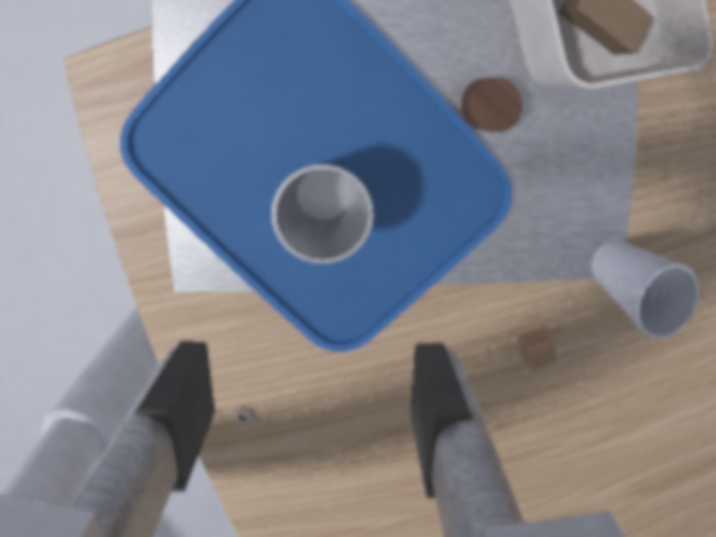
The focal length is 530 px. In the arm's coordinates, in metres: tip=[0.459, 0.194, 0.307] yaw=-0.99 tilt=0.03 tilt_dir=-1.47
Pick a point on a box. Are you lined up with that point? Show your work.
Box: pixel (606, 14)
Going straight down, the gripper lands at: (323, 187)
Offset right in the picture ≈ 0.246 m
Offset up in the picture ≈ 0.167 m
Picture right, in the arm's axes = (cos(yaw), sin(yaw)) = (cos(-0.99), sin(-0.99)) = (0.549, -0.836)
Picture up, in the arm's axes = (-sin(yaw), cos(yaw)) = (0.836, 0.549)
Move = offset right · picture right + offset up · picture up = 0.246 · (0.549, -0.836) + 0.167 · (0.836, 0.549) = (0.275, -0.114) m
Goal = tip + move = (0.459, 0.194) + (0.275, -0.114) = (0.734, 0.080) m
Distance to move = √(0.275² + (-0.114)²) = 0.298 m
Lined up (within 0.02 m)? 0.298 ≥ 0.02, so no
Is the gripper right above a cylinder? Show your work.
Cylinder: pixel (492, 105)
Going straight down, the gripper lands at: (323, 187)
Offset right in the picture ≈ 0.145 m
Offset up in the picture ≈ 0.077 m
Picture right, in the arm's axes = (cos(yaw), sin(yaw)) = (cos(-0.99), sin(-0.99)) = (0.549, -0.836)
Picture up, in the arm's axes = (-sin(yaw), cos(yaw)) = (0.836, 0.549)
Move = offset right · picture right + offset up · picture up = 0.145 · (0.549, -0.836) + 0.077 · (0.836, 0.549) = (0.144, -0.079) m
Goal = tip + move = (0.459, 0.194) + (0.144, -0.079) = (0.603, 0.115) m
Distance to move = √(0.144² + (-0.079)²) = 0.164 m
Lined up (within 0.02 m)? 0.164 ≥ 0.02, so no
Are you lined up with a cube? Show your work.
Cube: pixel (536, 348)
Going straight down, the gripper lands at: (323, 187)
Offset right in the picture ≈ 0.211 m
Offset up in the picture ≈ -0.158 m
Picture right, in the arm's axes = (cos(yaw), sin(yaw)) = (cos(-0.99), sin(-0.99)) = (0.549, -0.836)
Picture up, in the arm's axes = (-sin(yaw), cos(yaw)) = (0.836, 0.549)
Move = offset right · picture right + offset up · picture up = 0.211 · (0.549, -0.836) + (-0.158) · (0.836, 0.549) = (-0.016, -0.263) m
Goal = tip + move = (0.459, 0.194) + (-0.016, -0.263) = (0.443, -0.069) m
Distance to move = √((-0.016)² + (-0.263)²) = 0.263 m
Lined up (within 0.02 m)? 0.263 ≥ 0.02, so no
